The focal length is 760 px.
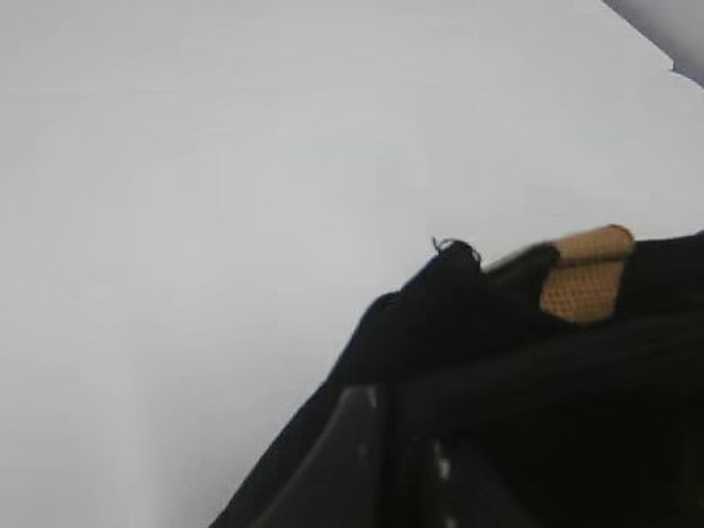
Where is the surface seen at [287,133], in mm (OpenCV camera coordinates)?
(-36, -74, 429)

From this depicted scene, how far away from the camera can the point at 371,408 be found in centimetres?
10.6

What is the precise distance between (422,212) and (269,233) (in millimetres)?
84

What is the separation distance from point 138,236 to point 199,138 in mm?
82

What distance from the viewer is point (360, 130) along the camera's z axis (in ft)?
1.458

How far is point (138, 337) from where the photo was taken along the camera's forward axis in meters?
0.314

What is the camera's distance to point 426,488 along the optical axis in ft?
0.286

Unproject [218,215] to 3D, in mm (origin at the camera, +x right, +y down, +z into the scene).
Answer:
(-65, -24, 372)

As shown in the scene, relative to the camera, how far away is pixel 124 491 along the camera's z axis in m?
0.267

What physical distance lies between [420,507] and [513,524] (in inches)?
0.43

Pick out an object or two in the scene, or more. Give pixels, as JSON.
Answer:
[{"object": "bag", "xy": [626, 352]}]

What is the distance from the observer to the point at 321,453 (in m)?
0.095

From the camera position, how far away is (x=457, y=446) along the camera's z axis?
0.096 metres

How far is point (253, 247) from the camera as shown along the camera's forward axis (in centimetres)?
36.0

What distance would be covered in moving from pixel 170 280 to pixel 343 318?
0.256 ft
